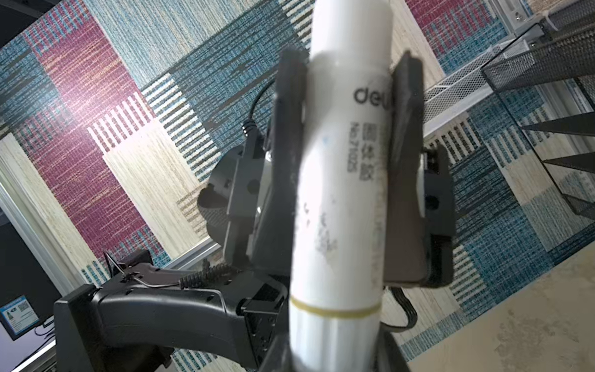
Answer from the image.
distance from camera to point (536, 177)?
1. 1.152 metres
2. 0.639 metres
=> 2
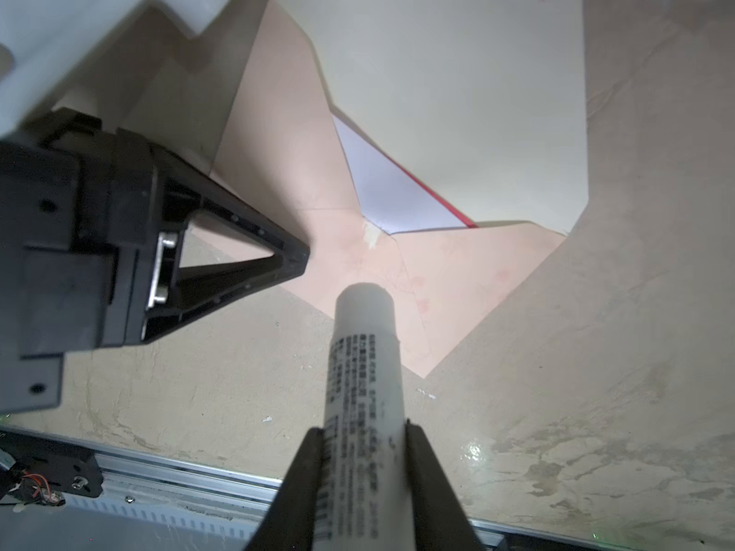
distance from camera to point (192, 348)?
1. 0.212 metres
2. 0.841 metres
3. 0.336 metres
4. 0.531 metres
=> 1
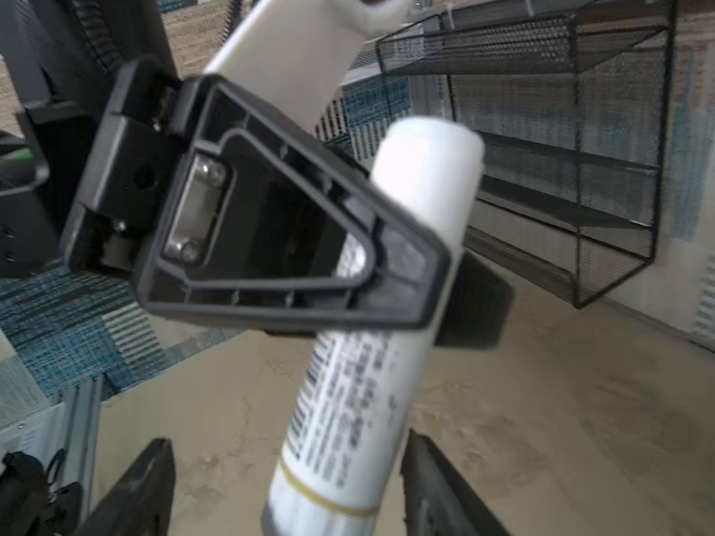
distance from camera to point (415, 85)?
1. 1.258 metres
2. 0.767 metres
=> 2
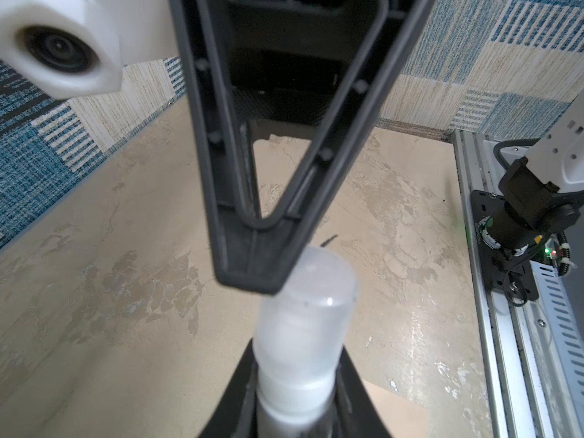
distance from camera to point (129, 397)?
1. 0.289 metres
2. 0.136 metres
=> 1
